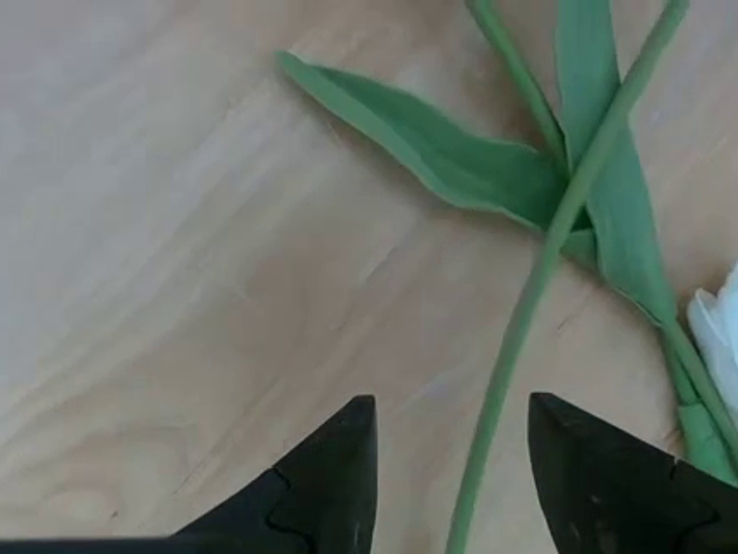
**Question:** Is the green stem @ [505, 367] to the right of the fingers?
**Answer:** yes

**Question:** Would the fingertips end up beyond the green stem @ [505, 367] if the gripper moved forward exactly 0.01 metres?
**Answer:** no

